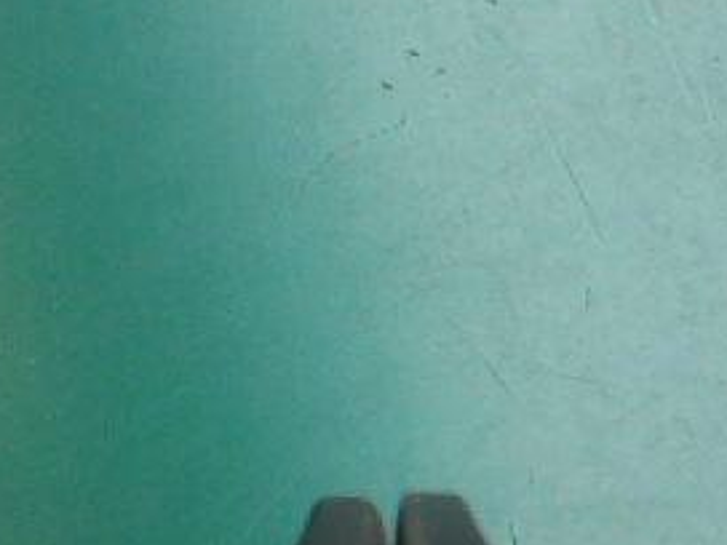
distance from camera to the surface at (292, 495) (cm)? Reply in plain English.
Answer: From where the picture was taken, the surface at (292, 495) is about 35.0 cm away.
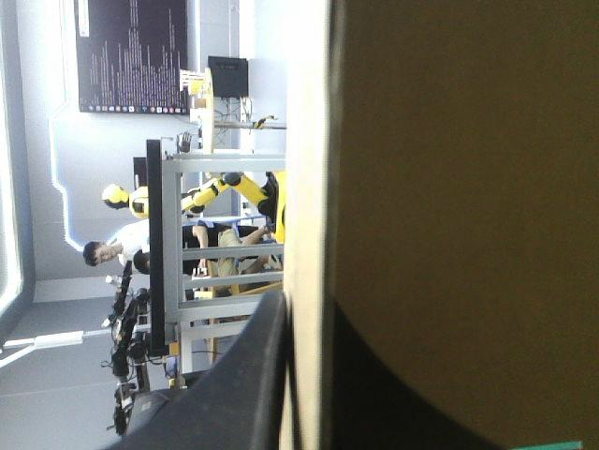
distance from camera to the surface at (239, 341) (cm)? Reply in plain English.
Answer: From where the picture was taken, the surface at (239, 341) is about 8.9 cm away.
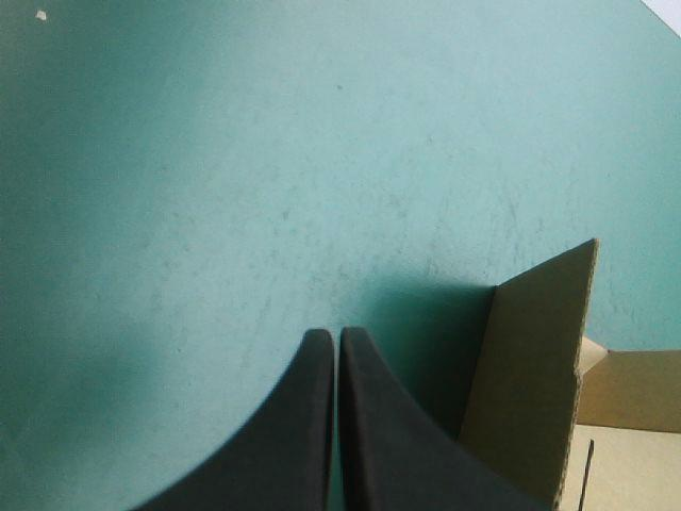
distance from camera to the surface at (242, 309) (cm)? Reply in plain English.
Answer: From where the picture was taken, the surface at (242, 309) is about 25.4 cm away.
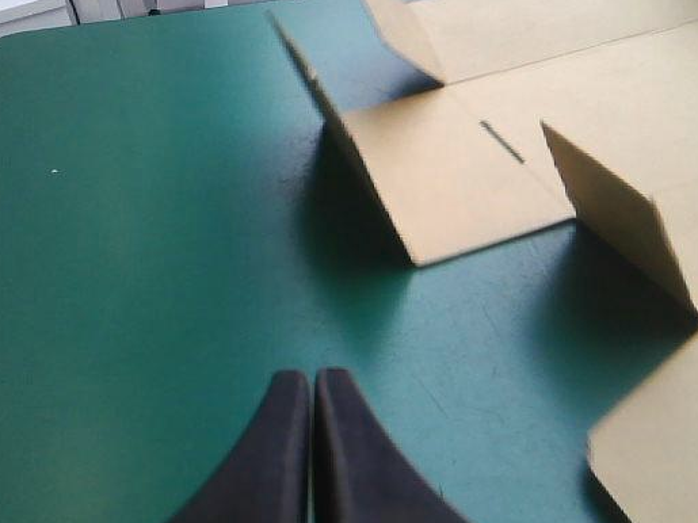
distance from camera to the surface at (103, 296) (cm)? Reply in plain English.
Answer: From where the picture was taken, the surface at (103, 296) is about 39.1 cm away.
